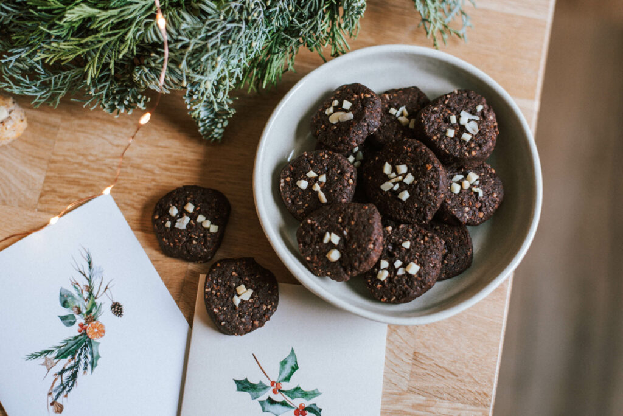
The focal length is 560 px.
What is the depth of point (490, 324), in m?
0.380
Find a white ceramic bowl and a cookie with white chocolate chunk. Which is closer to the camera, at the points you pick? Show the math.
White ceramic bowl: pixel (485, 236), depth ≈ 36.9 cm
Cookie with white chocolate chunk: pixel (341, 239), depth ≈ 33.5 cm
Comparison: 33.5 < 36.9
Closer: cookie with white chocolate chunk
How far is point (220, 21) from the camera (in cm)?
30.0
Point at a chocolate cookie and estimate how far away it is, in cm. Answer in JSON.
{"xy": [406, 182], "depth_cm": 34.3}
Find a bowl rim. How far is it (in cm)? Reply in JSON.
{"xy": [335, 298], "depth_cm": 33.4}
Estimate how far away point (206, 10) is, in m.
0.299
